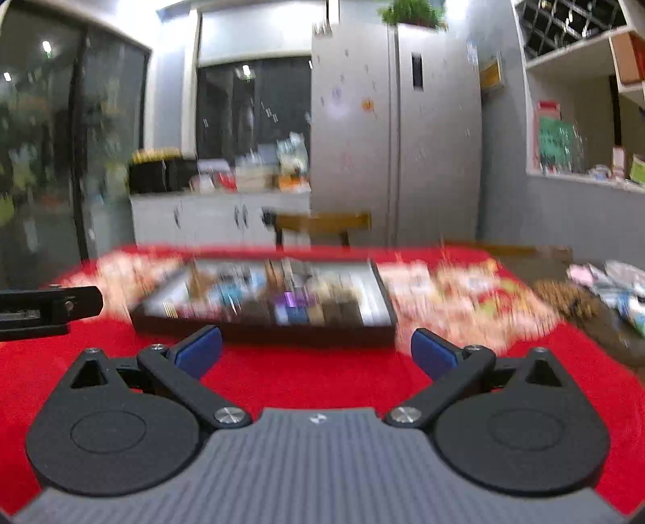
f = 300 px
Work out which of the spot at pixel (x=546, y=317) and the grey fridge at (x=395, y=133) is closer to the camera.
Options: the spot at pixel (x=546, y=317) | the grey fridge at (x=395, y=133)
the spot at pixel (x=546, y=317)
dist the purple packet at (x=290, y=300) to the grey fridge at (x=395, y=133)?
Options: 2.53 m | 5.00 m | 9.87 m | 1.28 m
1.28 m
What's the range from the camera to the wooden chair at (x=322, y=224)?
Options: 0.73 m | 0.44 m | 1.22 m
1.22 m
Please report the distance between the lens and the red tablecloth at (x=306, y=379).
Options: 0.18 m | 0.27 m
0.27 m
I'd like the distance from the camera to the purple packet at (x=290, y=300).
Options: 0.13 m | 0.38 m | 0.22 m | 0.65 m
0.38 m
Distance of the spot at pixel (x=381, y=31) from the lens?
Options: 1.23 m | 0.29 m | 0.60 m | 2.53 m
1.23 m
